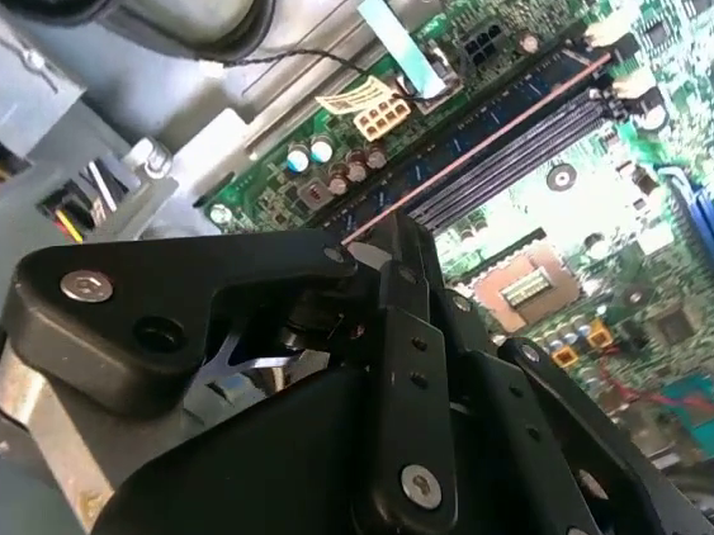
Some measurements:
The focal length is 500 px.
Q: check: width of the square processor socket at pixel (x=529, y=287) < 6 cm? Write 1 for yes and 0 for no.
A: 1
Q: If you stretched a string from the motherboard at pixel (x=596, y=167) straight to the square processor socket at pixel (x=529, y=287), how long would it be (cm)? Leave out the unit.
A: 5.9
